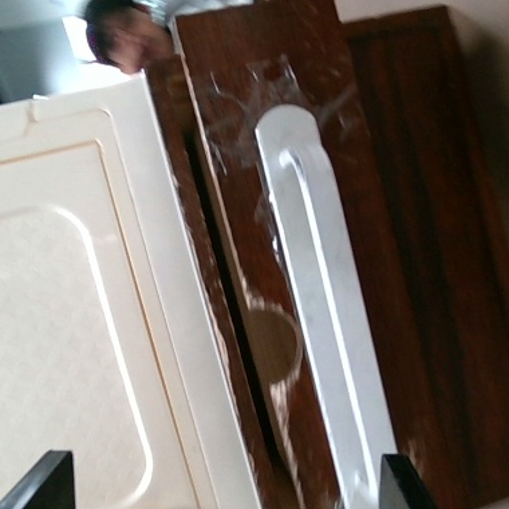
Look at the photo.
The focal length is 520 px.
> left or right of the gripper, the silver bar handle? Tell me briefly.
Pretty sure it's right.
> Up-down offset from the TCP line to the silver bar handle, per the wrist camera? Tell me briefly.
Should be 2.0cm up.
